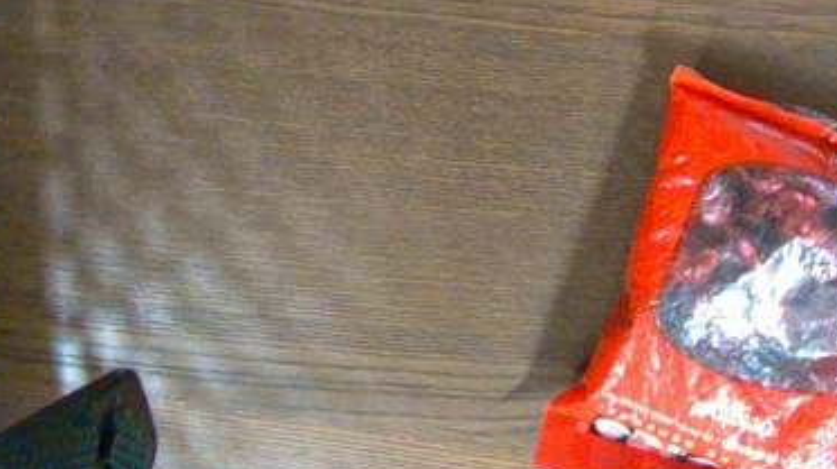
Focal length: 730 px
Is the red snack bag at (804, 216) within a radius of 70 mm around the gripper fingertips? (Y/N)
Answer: N
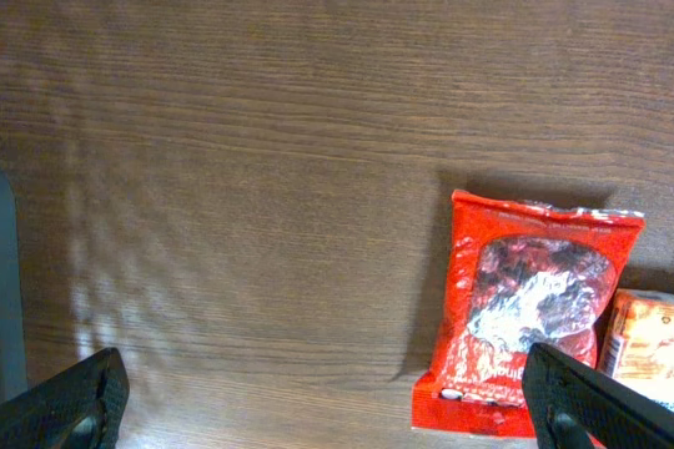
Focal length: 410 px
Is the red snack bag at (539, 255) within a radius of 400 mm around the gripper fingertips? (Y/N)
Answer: Y
